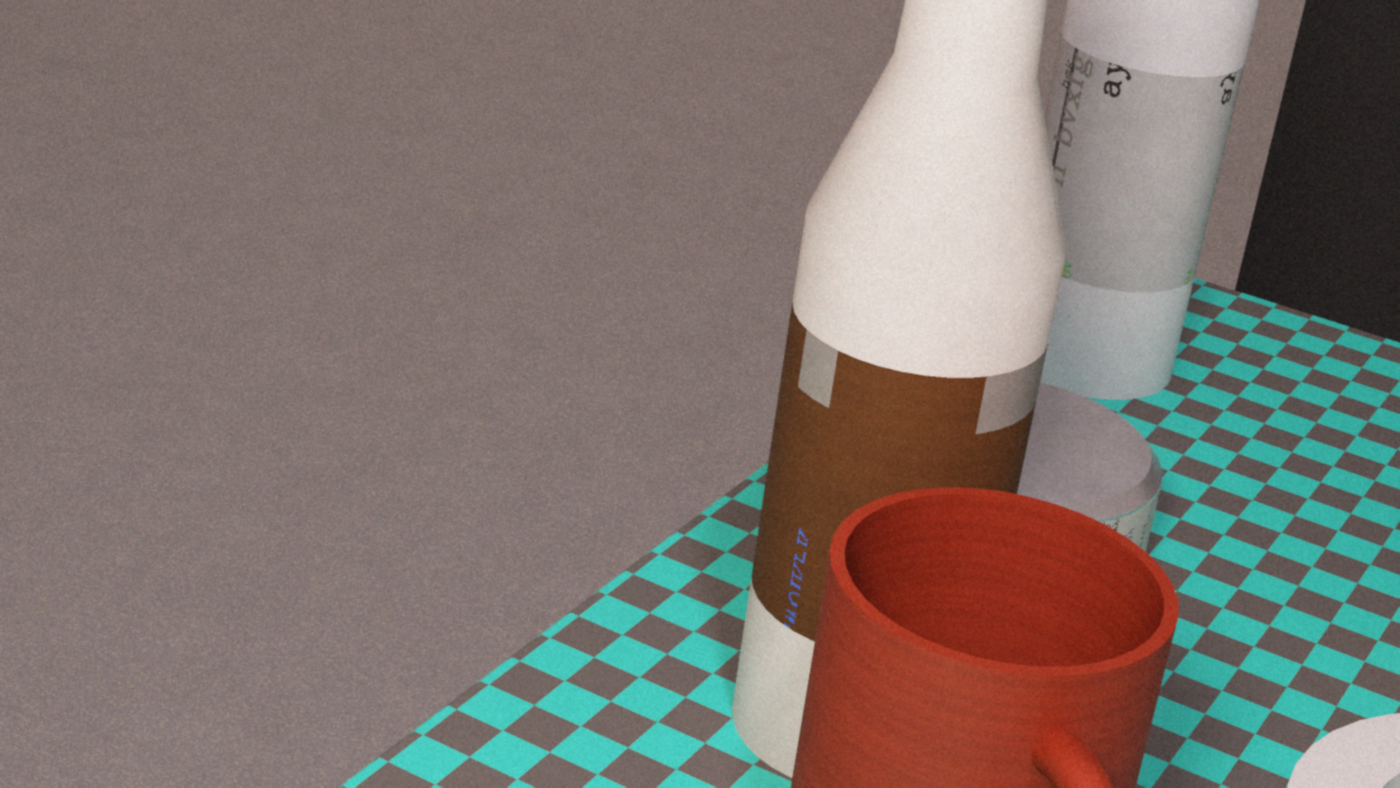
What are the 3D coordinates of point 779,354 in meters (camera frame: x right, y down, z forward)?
(0.100, -0.050, 2.902)

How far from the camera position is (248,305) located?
112.16 inches

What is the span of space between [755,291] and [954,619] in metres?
2.554

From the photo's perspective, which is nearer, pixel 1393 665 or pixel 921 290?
pixel 921 290

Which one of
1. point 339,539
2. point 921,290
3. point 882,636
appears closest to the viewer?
point 882,636

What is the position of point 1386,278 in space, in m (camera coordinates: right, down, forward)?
(0.358, -0.060, 1.197)

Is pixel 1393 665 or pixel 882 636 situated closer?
pixel 882 636

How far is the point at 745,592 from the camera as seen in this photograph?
0.638 metres

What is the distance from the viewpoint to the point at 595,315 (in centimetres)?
294.0

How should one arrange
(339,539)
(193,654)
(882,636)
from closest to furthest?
(882,636)
(193,654)
(339,539)

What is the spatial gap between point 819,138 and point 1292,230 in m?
2.424

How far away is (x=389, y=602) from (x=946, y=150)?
185.1cm

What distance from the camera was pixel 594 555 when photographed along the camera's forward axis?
7.929 feet

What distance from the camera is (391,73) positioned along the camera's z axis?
143.66 inches

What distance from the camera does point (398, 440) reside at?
258.8 cm

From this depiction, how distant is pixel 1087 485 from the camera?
0.643 metres

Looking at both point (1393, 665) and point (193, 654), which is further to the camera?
point (193, 654)

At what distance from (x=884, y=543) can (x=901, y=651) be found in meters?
0.053

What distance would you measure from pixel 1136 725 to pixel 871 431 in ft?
0.307

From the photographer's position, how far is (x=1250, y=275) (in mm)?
1234

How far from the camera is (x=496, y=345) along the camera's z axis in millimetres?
2831

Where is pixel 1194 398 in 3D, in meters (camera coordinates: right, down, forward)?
(0.169, 0.002, 0.783)

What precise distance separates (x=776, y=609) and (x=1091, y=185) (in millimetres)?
251
